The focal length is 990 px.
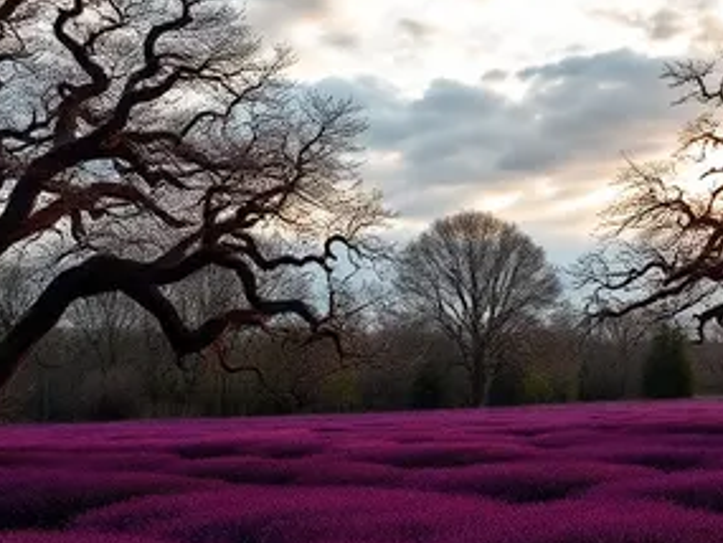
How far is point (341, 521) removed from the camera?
7.14 meters

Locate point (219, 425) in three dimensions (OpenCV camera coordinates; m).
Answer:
(-4.23, 4.78, 30.78)

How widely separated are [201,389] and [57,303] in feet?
105

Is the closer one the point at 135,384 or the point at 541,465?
the point at 541,465

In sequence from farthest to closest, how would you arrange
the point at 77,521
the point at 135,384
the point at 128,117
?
the point at 135,384, the point at 128,117, the point at 77,521

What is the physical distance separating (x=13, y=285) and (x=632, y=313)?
46.4 feet

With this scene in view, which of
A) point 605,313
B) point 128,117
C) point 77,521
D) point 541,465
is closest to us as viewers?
point 77,521

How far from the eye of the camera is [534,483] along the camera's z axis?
403 inches

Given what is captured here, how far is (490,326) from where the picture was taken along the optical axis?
52.7m

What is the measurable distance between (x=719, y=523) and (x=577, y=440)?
10.4 m

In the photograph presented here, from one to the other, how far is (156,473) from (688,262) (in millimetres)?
13636

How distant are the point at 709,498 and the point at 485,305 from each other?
45.0 metres

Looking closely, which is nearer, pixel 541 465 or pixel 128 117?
pixel 541 465

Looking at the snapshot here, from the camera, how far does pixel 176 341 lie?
15.1 metres

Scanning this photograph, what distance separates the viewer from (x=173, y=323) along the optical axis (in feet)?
49.0

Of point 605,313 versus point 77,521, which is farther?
point 605,313

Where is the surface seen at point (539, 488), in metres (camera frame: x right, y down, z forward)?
(1.90, 2.29, 10.16)

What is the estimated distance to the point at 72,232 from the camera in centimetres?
1643

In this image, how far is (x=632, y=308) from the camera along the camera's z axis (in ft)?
70.5

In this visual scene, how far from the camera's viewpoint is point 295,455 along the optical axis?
619 inches

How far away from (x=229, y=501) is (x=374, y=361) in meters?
7.03

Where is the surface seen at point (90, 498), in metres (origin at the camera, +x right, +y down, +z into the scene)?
(-2.67, 2.29, 10.12)

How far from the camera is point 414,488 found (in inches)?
405
